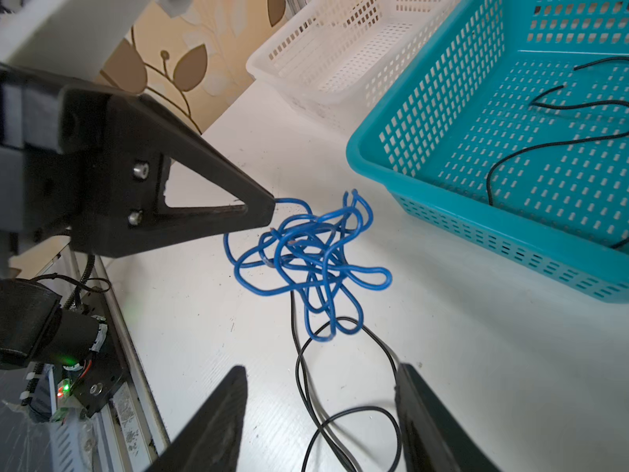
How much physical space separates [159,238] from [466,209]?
0.19 m

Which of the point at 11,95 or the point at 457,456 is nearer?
the point at 457,456

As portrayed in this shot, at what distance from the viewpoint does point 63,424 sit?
355 mm

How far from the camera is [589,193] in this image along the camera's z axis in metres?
0.24

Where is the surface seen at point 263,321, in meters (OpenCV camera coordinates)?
(-0.059, 0.094, 0.314)

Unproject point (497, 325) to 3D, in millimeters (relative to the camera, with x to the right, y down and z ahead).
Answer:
(156, 71, 224)

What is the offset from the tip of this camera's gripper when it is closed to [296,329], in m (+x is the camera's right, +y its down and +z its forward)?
(-0.022, 0.047, 0.197)

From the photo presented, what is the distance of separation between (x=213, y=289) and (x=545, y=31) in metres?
0.53

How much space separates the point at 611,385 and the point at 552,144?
21.3cm

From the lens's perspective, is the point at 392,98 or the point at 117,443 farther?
the point at 117,443

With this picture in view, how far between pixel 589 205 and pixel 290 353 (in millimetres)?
313

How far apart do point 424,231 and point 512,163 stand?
0.12m

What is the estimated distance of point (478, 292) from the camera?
242mm

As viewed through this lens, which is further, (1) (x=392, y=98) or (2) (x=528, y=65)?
(2) (x=528, y=65)

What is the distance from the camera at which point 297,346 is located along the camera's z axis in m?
0.28

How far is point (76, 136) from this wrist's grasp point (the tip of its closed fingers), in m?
0.12

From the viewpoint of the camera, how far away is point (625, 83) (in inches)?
10.86

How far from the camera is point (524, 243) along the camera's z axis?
0.505 ft

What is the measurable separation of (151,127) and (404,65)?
12.91 inches

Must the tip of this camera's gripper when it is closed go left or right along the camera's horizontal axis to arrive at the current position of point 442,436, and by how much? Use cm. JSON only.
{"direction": "right", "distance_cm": 3.0}

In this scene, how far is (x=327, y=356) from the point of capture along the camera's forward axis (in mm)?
267

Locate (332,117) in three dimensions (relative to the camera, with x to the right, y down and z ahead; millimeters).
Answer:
(25, -153, 361)

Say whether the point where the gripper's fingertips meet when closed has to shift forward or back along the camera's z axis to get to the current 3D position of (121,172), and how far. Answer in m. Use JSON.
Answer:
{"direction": "forward", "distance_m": 0.020}

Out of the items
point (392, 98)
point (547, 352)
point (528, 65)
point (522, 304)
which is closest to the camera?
point (547, 352)

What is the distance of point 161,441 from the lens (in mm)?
292

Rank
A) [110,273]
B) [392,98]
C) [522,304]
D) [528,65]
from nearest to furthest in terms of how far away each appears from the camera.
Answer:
[522,304] < [392,98] < [528,65] < [110,273]

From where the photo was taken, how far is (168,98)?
1.954 ft
